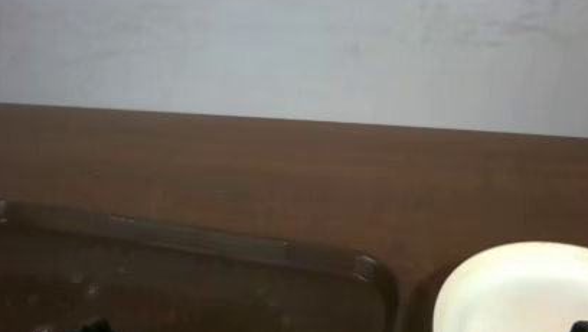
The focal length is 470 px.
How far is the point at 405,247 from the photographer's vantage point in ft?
1.28

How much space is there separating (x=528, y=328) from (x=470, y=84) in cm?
35.1

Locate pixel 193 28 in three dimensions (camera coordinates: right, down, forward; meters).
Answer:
(-0.128, -0.179, 0.623)

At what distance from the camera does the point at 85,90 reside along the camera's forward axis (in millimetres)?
705

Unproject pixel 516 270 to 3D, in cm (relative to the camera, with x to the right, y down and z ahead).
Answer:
(16.4, 7.7, 33.0)

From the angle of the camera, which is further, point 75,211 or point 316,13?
point 316,13

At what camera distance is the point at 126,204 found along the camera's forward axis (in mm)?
478

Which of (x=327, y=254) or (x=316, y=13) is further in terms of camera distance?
(x=316, y=13)

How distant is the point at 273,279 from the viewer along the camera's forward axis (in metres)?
0.36

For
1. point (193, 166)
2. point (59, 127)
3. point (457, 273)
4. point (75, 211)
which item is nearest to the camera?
point (457, 273)

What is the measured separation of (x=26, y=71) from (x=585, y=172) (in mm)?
755

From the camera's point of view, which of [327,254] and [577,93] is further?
[577,93]

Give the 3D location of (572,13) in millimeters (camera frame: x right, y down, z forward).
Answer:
(318, -174, 505)

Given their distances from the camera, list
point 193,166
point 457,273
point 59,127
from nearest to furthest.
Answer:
point 457,273 < point 193,166 < point 59,127

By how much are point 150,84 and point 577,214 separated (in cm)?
55.6

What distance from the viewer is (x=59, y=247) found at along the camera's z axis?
0.42 m

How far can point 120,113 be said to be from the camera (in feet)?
2.29

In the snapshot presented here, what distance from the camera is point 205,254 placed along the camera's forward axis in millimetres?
396

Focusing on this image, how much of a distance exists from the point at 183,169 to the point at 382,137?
243 mm

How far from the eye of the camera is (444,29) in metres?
0.55

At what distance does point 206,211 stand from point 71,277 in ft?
0.42

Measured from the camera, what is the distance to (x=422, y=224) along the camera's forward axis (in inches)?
16.50

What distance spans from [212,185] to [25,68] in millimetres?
402
